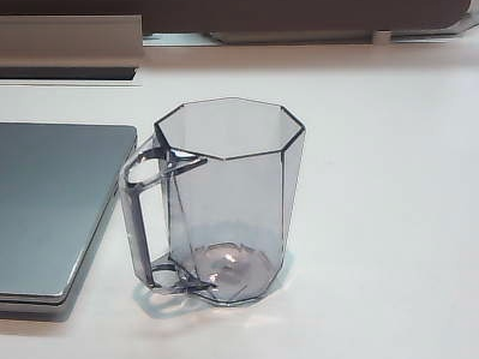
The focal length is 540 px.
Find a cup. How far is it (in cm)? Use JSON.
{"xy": [223, 234], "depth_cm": 29.9}
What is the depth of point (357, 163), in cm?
46.3
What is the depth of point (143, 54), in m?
0.734
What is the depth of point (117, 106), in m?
0.593
